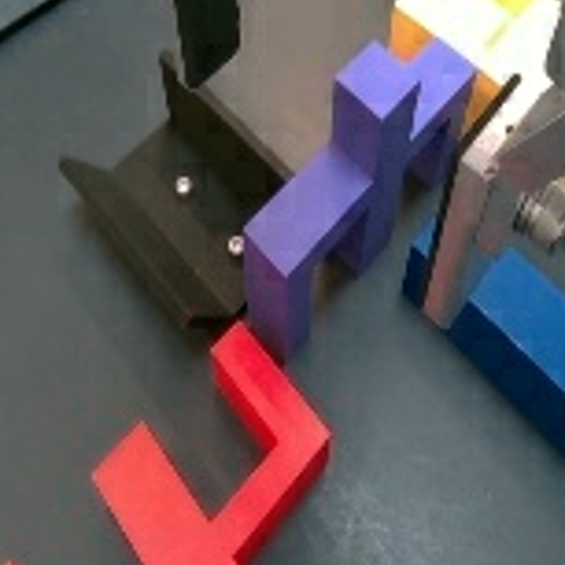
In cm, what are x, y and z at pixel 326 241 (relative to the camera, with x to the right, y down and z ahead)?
(2.2, -1.5, 28.6)

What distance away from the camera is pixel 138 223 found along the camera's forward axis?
1.129 ft

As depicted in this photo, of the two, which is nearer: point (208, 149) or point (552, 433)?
point (552, 433)

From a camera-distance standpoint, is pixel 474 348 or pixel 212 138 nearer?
pixel 474 348

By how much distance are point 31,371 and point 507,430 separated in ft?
0.86

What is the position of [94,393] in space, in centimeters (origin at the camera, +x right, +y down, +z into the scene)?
(-10.4, 4.6, 31.8)

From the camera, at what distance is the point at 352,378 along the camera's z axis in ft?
1.05

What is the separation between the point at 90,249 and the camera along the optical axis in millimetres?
359

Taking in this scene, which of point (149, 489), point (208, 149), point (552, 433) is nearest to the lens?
point (149, 489)

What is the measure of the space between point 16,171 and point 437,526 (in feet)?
1.02

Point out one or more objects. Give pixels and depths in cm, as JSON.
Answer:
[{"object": "purple block", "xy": [341, 179], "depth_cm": 29.3}]

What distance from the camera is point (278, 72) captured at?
42.4cm

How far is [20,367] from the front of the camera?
1.067 ft

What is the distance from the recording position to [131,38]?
44.1cm

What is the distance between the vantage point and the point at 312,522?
28.8 centimetres

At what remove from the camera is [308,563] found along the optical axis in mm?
280

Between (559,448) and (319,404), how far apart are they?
0.13 m

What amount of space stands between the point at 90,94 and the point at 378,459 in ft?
0.92
